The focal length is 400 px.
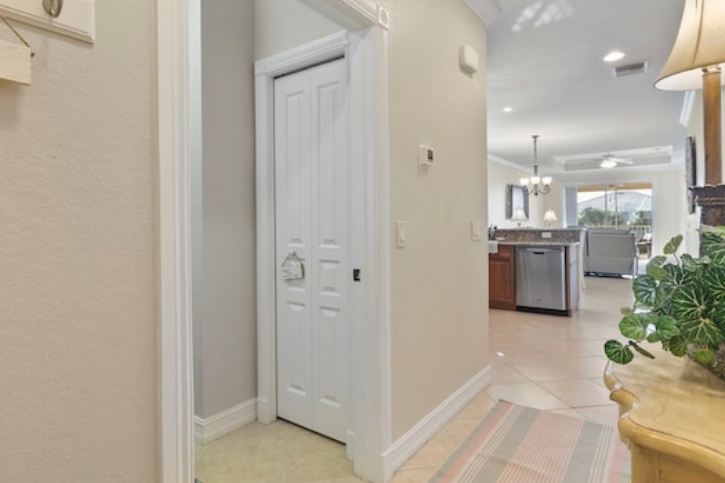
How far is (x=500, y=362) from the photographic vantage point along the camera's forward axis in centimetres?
332

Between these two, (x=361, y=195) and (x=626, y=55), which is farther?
(x=626, y=55)

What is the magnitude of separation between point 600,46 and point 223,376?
389 centimetres

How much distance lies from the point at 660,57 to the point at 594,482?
145 inches

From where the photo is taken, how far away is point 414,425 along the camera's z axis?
6.65ft

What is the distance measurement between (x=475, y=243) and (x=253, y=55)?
1.85 meters

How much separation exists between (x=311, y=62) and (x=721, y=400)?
213 cm

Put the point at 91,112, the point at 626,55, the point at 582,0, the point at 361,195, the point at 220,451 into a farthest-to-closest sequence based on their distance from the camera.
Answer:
the point at 626,55, the point at 582,0, the point at 220,451, the point at 361,195, the point at 91,112

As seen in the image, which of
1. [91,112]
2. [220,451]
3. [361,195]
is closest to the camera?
[91,112]

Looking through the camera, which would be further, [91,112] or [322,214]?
[322,214]

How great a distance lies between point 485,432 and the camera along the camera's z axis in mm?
2199

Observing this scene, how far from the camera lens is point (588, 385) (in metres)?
2.80

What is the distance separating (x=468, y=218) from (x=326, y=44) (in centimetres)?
136

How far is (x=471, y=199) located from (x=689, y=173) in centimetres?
365

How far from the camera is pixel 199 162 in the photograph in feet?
6.98

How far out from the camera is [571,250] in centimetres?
473

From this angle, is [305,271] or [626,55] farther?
[626,55]

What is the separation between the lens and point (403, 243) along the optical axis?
1.92m

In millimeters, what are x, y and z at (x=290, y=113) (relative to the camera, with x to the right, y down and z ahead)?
(-408, -732, 2256)

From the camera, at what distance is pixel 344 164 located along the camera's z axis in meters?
2.02

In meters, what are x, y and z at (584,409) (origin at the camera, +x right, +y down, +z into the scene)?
(1.38, 1.04, 2.45)

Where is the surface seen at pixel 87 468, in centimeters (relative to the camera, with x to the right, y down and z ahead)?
(-60, 50, 90)

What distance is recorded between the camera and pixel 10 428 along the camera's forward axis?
796mm
